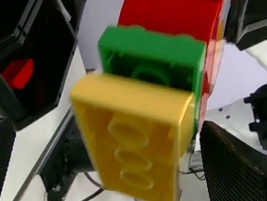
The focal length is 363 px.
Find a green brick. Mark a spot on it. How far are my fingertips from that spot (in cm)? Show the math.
Where the fingertips would meet: pixel (104, 126), depth ≈ 14.9 cm
Green brick: pixel (152, 55), depth ≈ 9.8 cm
Forward = object depth − fingertip depth = 9.8 − 14.9 = -5.1 cm
Right of the fingertips ≈ 1.5 cm
Down from the fingertips ≈ -2.5 cm
Total distance = √(forward² + right² + down²) = √((-5.1)² + 1.5² + (-2.5)²) = 5.9 cm
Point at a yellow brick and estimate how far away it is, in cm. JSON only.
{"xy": [134, 136], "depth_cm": 10.4}
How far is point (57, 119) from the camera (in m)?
0.67
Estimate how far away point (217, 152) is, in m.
0.12
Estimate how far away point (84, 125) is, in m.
0.11
